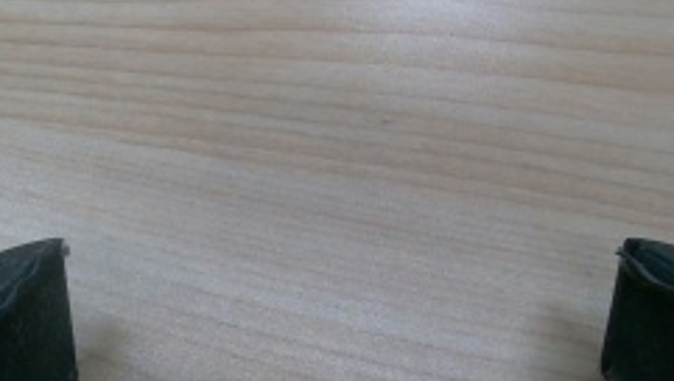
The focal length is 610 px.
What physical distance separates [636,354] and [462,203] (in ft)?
0.14

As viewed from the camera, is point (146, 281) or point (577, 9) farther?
point (577, 9)

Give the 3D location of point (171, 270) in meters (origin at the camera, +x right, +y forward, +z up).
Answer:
(-0.030, 0.106, -0.014)

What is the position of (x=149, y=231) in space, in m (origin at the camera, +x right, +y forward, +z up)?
(-0.035, 0.110, -0.008)

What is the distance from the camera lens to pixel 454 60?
0.448 ft

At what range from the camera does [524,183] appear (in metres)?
0.12

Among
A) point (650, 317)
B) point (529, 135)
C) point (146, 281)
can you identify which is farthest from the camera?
point (529, 135)

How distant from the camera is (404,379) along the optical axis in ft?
0.33

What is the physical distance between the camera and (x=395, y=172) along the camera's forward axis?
12.0 centimetres

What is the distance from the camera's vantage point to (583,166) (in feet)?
0.41

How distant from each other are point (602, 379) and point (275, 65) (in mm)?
87

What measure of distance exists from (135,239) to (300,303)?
33mm

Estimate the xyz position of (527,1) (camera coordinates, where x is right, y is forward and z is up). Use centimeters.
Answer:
(4.4, 14.7, 4.3)

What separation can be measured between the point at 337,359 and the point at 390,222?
28mm

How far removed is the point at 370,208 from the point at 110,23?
0.07 meters

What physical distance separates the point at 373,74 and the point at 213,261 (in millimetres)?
54

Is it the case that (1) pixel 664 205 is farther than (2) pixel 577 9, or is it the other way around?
(2) pixel 577 9

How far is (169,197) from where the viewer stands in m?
0.11

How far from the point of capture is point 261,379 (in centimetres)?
9.8

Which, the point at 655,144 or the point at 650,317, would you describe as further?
the point at 655,144

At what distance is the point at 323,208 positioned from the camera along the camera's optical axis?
0.12 meters

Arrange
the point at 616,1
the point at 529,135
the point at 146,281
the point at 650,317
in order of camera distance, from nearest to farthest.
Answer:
the point at 650,317 → the point at 146,281 → the point at 529,135 → the point at 616,1

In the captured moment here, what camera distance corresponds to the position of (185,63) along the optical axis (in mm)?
131
